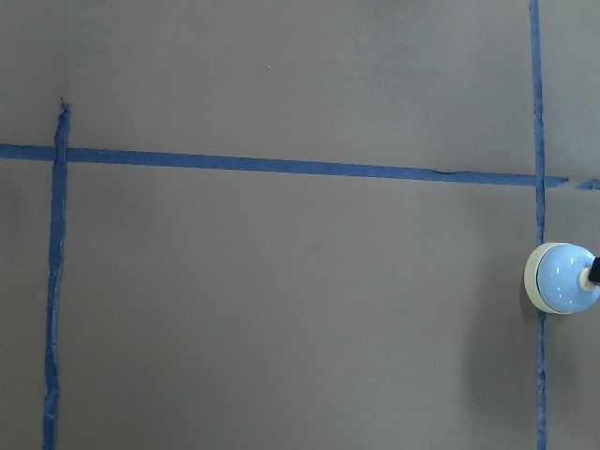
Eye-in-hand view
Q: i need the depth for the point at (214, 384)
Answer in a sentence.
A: From the viewpoint of this photo, the point at (214, 384) is 32.4cm away.
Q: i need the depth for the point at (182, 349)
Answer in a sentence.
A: From the viewpoint of this photo, the point at (182, 349) is 32.0cm away.
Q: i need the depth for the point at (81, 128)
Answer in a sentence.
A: From the viewpoint of this photo, the point at (81, 128) is 31.1cm away.
